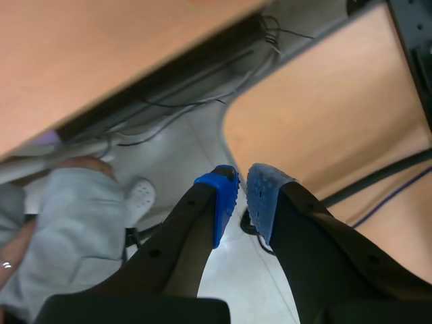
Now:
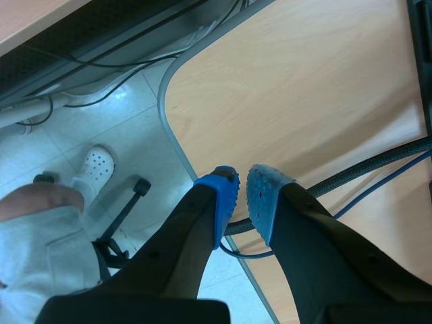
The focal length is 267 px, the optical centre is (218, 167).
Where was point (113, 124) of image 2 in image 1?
[157, 160]
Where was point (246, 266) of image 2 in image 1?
hidden
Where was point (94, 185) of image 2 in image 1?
[136, 213]
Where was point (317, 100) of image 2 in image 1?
[340, 122]
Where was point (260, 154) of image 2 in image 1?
[296, 165]
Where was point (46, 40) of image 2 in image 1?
[128, 87]
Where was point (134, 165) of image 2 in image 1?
[173, 198]
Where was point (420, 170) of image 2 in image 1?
out of view
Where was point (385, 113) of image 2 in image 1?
[396, 132]
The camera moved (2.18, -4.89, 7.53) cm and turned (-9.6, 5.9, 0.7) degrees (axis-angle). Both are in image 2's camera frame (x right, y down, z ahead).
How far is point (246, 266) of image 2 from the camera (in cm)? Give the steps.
Match in image 1: hidden, so can't triangulate
Depth by eye ≈ 33.1 cm
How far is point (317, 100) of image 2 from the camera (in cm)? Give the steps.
Match in image 1: (340, 122)
Lens distortion: small
With the camera's turn undone = (340, 122) rotated by (9.6, -5.9, -0.7) degrees = (312, 76)
Shift in y = 76 − 100 = -24 px
Pixels from centre = 76 − 167 = -91 px
Depth = (focal length × move down − pixels from centre × move ahead) / shift = (267 × (-4.89) − (-91) × 7.53) / (-24) = (-1305.63 − (-685.23)) / (-24) = -620.4 / (-24) = 25.8 cm
